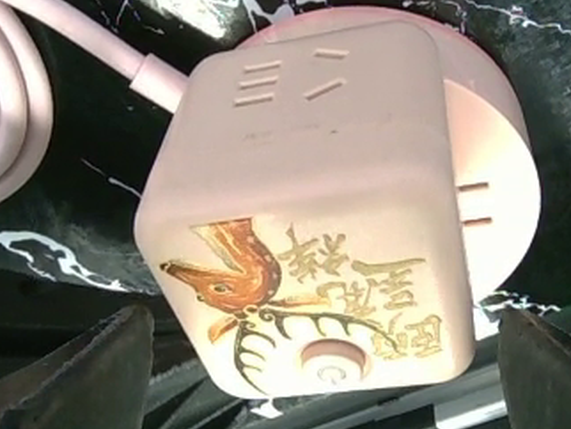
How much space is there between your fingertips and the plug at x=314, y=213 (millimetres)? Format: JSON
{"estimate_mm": 45}
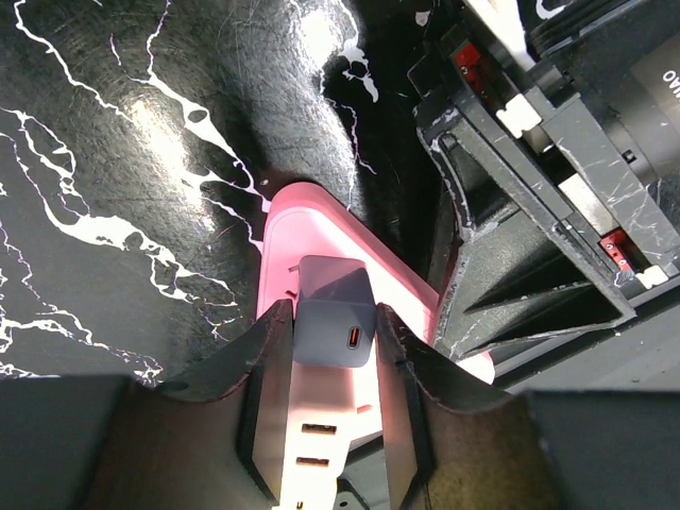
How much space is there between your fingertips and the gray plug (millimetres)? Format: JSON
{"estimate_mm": 12}
